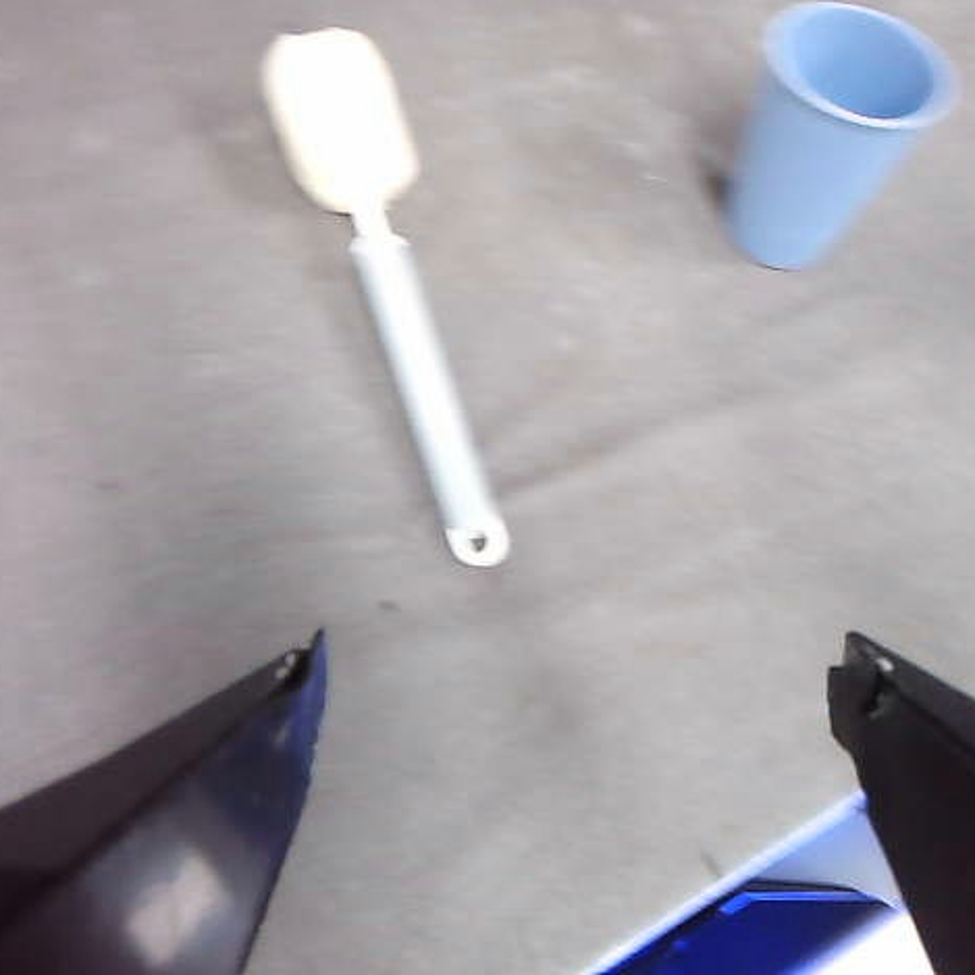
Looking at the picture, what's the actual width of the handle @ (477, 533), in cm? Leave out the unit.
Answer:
2.1
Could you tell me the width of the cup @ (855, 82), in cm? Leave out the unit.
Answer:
7.1
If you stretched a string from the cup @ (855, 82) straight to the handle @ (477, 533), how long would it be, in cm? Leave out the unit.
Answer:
27.4
